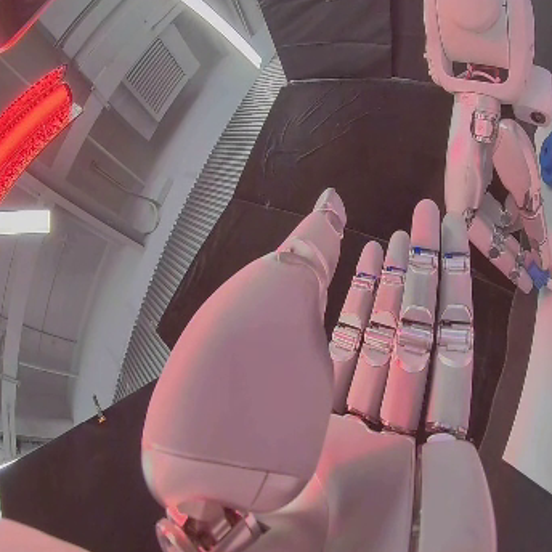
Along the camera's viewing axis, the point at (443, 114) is 29.3 inches out.
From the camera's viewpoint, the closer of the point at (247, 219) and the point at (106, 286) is the point at (247, 219).
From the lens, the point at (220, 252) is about 43.7 inches away.
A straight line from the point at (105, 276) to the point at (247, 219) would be 59.7 inches long.
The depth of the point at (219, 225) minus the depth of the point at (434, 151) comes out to 19.2 inches.
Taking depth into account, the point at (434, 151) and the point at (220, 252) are 42.3 inches apart.
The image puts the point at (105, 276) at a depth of 65.1 inches.
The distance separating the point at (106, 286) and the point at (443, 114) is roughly 99.5 inches.
